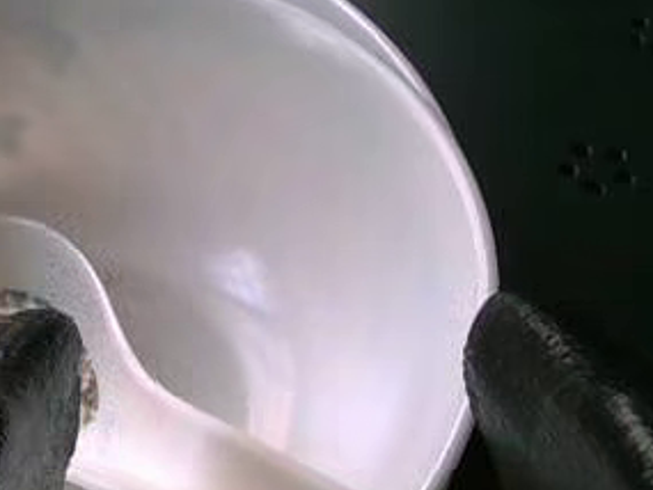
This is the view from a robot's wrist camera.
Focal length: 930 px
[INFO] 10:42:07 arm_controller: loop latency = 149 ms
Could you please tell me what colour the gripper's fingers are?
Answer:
The gripper's fingers are black or dark grey.
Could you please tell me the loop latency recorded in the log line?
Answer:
The recorded loop latency is 149 ms.
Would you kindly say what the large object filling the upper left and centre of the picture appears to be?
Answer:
It appears to be a rounded, bowl-like container.
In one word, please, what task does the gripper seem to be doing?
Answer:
Grasping
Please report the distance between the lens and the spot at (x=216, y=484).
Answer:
The spot at (x=216, y=484) sits about 117 mm away.
